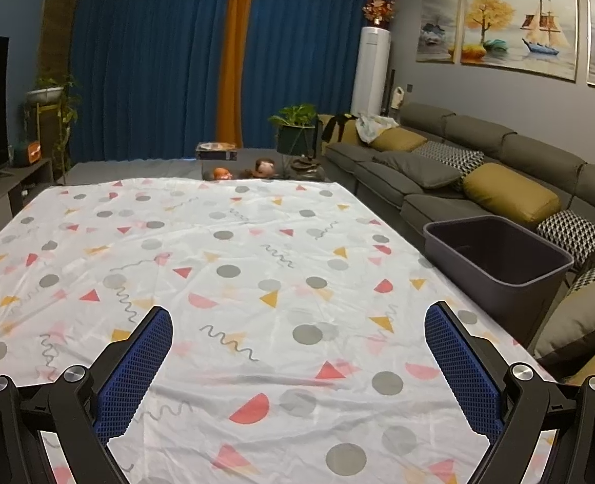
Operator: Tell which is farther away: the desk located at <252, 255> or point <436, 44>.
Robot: point <436, 44>
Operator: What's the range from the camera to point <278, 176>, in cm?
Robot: roughly 139.0 cm
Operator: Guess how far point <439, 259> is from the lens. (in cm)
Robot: roughly 47.9 cm
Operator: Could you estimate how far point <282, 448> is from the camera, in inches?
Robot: roughly 8.1 in
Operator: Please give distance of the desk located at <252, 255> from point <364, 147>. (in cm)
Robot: roughly 259.0 cm
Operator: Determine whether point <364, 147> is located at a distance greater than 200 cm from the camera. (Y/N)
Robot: Y
